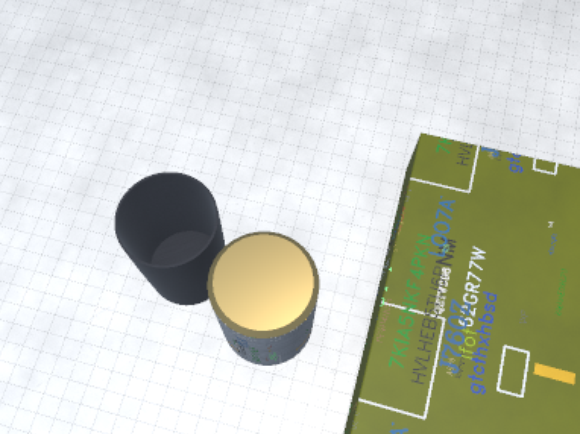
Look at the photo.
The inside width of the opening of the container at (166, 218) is 2.7 inches.
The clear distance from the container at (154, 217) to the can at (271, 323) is 0.4 inches.
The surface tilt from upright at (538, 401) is 90°.
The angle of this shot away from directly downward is 24°.
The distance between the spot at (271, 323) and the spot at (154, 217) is 6.0 inches.
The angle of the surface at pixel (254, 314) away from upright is 90°.
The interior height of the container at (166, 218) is 3.9 inches.
